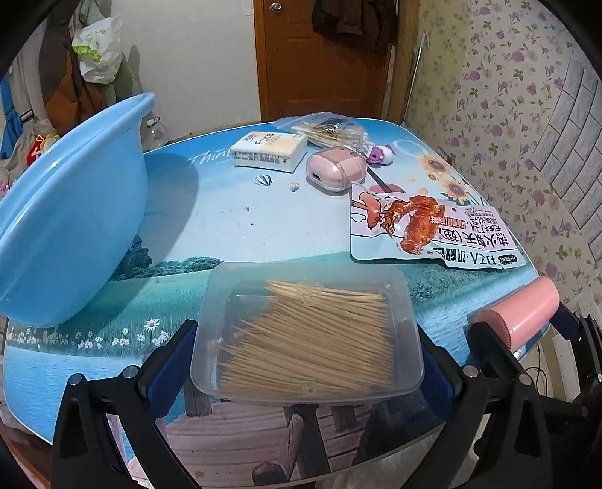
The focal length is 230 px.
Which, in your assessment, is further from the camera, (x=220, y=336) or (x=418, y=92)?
(x=418, y=92)

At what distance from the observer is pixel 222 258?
145 mm

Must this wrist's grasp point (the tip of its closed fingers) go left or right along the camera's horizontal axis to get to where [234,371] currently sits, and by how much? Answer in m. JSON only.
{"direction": "left", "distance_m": 0.028}

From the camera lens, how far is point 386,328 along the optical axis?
0.335ft

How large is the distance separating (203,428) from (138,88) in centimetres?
151.8

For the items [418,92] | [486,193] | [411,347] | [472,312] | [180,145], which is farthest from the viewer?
[418,92]

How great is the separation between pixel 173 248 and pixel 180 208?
4.5cm

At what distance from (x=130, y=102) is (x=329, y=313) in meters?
0.25

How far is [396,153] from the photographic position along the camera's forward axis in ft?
0.78

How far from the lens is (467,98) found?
0.75m

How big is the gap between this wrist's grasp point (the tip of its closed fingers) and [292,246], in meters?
0.05

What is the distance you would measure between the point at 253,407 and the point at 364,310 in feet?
0.24

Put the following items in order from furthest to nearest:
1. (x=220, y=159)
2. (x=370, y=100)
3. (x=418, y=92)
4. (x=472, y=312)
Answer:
1. (x=370, y=100)
2. (x=418, y=92)
3. (x=220, y=159)
4. (x=472, y=312)

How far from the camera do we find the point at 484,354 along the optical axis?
0.292 ft

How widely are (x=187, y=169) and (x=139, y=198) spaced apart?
91 mm

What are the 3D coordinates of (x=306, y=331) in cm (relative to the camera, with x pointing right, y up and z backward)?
(0.3, -3.5, -10.3)

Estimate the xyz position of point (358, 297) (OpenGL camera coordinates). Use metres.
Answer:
(0.030, -0.021, -0.114)

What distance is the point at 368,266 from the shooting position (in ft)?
0.43

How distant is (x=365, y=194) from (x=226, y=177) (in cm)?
12.7

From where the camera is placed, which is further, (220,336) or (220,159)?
(220,159)

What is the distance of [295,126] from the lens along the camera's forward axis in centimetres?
22.8

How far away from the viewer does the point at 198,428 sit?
0.270 feet

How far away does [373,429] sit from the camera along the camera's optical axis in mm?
84

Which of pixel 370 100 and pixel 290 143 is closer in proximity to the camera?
pixel 290 143

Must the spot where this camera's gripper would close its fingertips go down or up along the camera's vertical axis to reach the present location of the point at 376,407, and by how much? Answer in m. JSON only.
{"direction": "down", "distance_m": 0.039}

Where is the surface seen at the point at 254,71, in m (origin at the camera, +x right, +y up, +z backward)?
(-0.277, 1.130, -1.068)

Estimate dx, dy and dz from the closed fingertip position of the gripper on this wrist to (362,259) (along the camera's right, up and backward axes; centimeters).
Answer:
(3.9, 3.2, -1.1)
